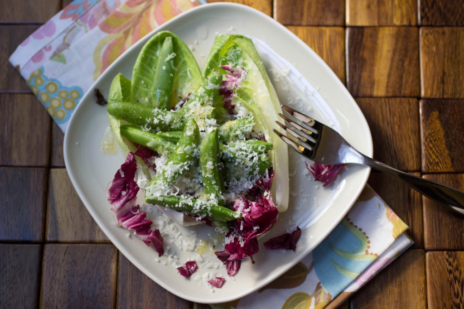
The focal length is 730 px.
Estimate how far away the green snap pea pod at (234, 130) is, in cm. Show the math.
Edge pixels: (218, 133), (254, 124)
Physical span ≈ 3.0 cm
Apparent span = √((254 - 218)² + (133 - 124)²) = 37 px
Distance = focal length · physical span / apparent span = 730 · 3.0 / 37 = 59.2 cm
